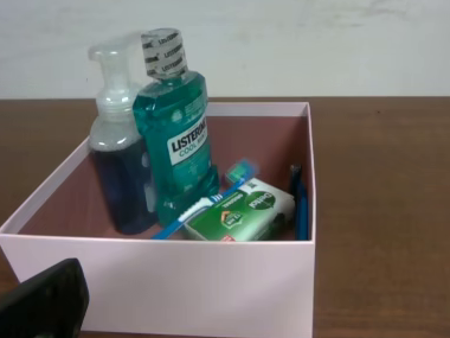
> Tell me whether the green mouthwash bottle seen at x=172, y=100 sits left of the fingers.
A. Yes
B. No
A
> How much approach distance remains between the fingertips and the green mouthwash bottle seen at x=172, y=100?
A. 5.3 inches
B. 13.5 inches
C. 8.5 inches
C
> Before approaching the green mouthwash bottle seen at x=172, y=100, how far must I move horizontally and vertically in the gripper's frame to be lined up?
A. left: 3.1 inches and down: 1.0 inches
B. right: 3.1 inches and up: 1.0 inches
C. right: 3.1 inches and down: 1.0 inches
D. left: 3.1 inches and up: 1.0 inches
A
